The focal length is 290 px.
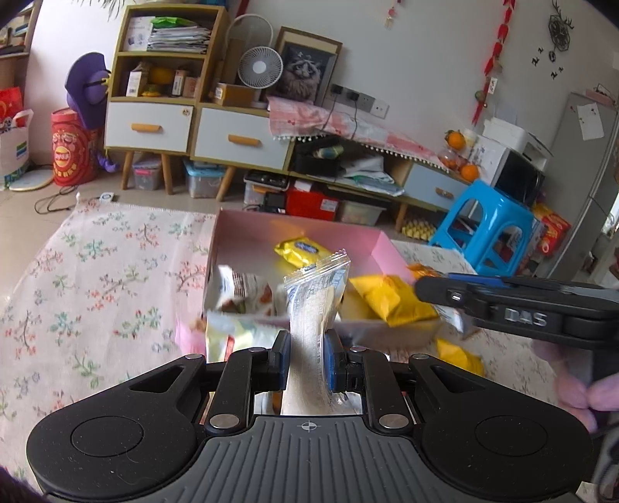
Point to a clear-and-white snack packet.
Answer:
[315,306]

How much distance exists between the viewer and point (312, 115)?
103.5cm

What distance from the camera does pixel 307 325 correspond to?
13.9 centimetres

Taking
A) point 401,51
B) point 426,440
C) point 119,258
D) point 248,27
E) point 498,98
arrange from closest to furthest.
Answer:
point 426,440 → point 119,258 → point 248,27 → point 401,51 → point 498,98

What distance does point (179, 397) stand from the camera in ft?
0.216

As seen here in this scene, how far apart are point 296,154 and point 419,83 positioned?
0.813m

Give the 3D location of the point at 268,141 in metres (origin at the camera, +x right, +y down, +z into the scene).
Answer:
(-0.161, -0.487, 1.041)

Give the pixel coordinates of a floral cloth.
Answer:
[97, 279]

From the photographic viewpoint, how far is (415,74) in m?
1.176

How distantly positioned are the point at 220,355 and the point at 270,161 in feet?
3.364

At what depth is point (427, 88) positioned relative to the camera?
48.10 inches

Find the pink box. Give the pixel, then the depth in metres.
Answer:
(381, 248), 0.442 metres

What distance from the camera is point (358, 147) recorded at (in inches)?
46.45

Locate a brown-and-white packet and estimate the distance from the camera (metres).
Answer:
(242,290), 0.256 metres

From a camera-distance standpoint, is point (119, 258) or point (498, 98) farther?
point (498, 98)

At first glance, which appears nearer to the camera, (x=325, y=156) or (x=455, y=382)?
(x=455, y=382)

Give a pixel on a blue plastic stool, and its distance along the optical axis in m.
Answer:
(489, 232), 1.016 m

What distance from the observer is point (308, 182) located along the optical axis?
1.205 m

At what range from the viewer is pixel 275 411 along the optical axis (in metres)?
0.204

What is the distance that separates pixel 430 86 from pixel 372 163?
2.007 feet

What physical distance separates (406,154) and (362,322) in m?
1.120

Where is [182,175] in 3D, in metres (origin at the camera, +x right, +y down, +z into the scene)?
(-0.567, -0.409, 1.154)
